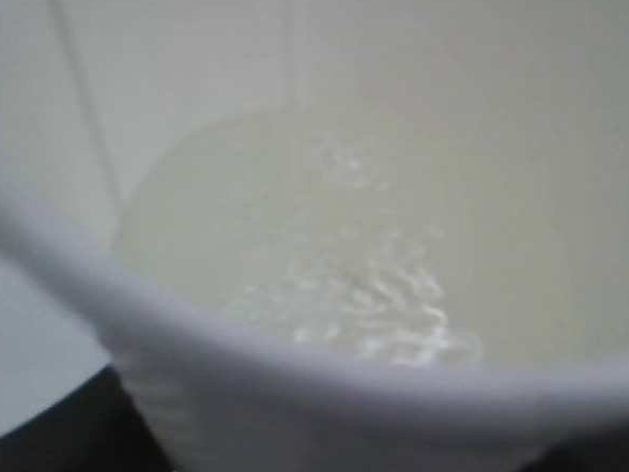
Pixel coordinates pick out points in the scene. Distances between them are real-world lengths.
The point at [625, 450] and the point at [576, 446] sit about 6 mm from each other.
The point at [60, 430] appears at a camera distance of 75 mm.
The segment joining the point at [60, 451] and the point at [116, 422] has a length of 9 mm.
